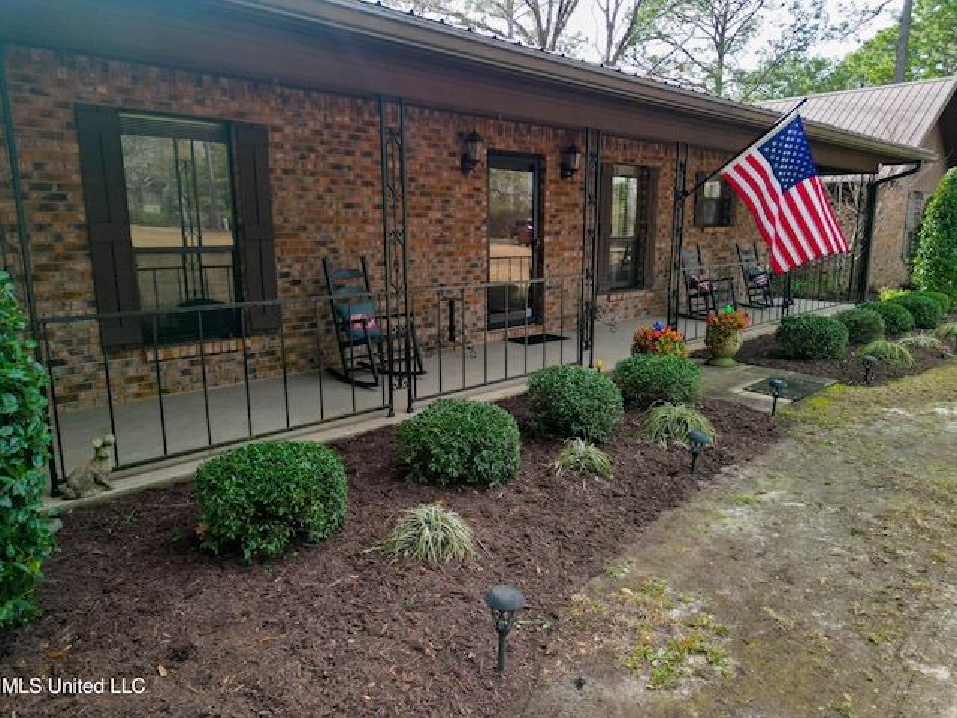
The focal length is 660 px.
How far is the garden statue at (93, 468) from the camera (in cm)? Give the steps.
Edges: (94, 438), (94, 495)
Actual size: about 27.7 cm
Apparent size = 495 - 438 = 57 px
Distance from the camera = focal length * actual size / apparent size = 660 * 27.7 / 57 = 320.7 cm
